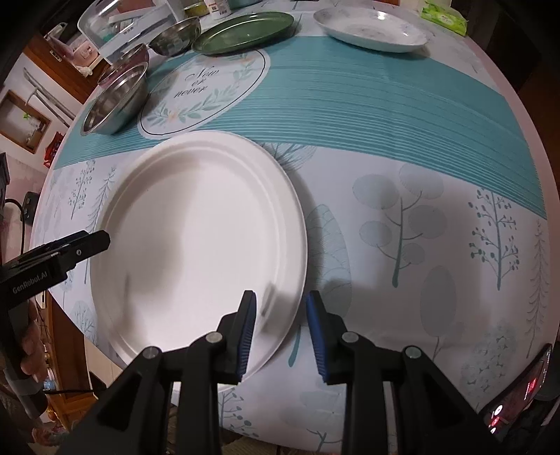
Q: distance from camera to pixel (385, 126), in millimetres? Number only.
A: 156
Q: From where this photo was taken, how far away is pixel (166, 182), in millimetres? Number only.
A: 176
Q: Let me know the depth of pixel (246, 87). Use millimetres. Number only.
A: 193
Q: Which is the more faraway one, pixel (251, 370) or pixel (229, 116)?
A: pixel (229, 116)
